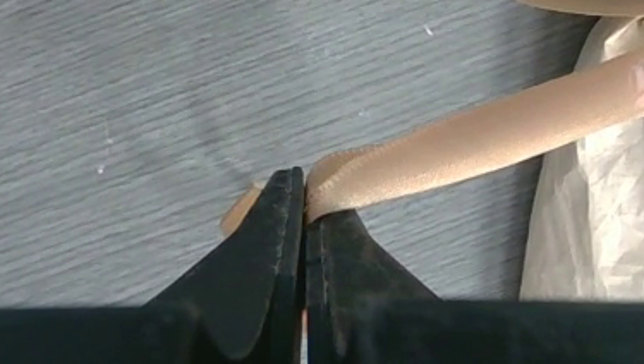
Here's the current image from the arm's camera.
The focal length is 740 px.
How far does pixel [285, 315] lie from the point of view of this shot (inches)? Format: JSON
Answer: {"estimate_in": 3.4}
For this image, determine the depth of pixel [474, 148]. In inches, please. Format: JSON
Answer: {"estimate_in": 5.2}
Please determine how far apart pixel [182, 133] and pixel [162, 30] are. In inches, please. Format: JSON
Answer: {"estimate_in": 1.3}
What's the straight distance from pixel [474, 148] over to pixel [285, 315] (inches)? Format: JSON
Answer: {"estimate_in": 2.4}
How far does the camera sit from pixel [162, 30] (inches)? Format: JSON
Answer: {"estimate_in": 8.3}
